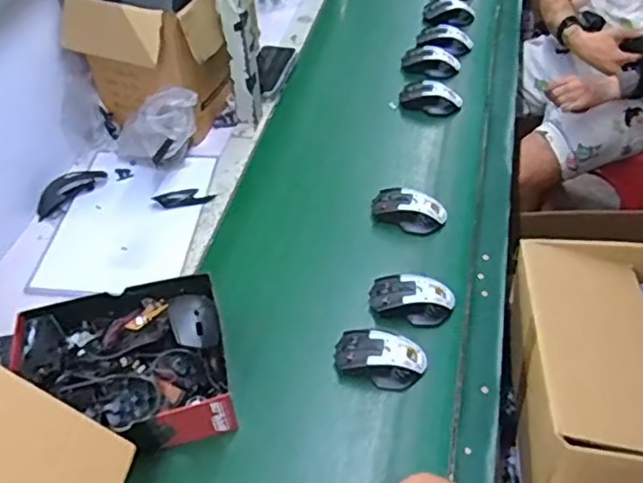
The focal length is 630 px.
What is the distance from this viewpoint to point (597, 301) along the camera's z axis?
84.8cm

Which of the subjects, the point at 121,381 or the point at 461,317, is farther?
the point at 461,317

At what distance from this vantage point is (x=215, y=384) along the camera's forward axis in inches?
29.98

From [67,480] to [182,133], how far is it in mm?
593

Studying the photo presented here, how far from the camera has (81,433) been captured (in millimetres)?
629

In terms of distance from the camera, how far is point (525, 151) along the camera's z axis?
1.42m

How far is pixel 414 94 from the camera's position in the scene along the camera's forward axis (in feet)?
3.90

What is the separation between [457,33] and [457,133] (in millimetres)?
295

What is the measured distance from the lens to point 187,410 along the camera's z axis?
29.30 inches

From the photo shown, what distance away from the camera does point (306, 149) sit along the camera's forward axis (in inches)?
46.73

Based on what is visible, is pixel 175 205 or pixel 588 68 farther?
pixel 588 68

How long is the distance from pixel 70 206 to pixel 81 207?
0.02 meters

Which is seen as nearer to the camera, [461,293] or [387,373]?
[387,373]

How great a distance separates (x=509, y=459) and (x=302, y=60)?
83.8 centimetres

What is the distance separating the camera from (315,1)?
4.735 ft

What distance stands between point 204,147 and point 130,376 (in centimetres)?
51.1

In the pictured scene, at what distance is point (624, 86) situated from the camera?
4.289 feet

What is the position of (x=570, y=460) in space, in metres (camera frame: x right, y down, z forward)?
(0.269, 0.236, 0.674)

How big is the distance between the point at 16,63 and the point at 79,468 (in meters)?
0.64

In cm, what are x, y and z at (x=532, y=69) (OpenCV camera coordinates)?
(54.1, -43.9, 157.0)

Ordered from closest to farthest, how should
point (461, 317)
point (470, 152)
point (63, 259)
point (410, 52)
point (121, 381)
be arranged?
point (121, 381) < point (461, 317) < point (63, 259) < point (470, 152) < point (410, 52)

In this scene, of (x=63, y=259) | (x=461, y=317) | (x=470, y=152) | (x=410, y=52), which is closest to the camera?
(x=461, y=317)

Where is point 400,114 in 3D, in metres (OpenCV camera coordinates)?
(0.152, -0.243, 1.200)
